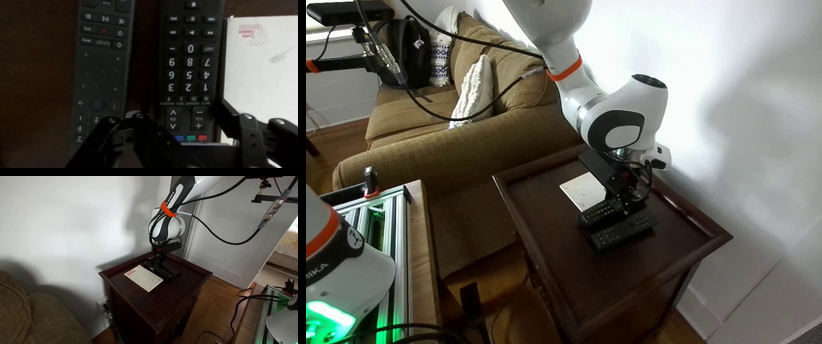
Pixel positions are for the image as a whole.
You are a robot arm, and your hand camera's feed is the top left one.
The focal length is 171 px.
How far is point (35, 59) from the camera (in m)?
0.155
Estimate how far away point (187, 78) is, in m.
0.139
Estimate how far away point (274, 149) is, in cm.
11.4
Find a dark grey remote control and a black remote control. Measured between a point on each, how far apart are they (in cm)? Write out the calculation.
Dark grey remote control: pixel (100, 60), depth ~ 13.8 cm
Black remote control: pixel (191, 56), depth ~ 13.6 cm
Offset in the image plane ~ 7.3 cm
Depth offset = 13.8 - 13.6 = 0.2 cm
Distance = sqrt(offset in the image plane**2 + depth offset**2) = sqrt(7.3**2 + 0.2**2) = 7.3 cm
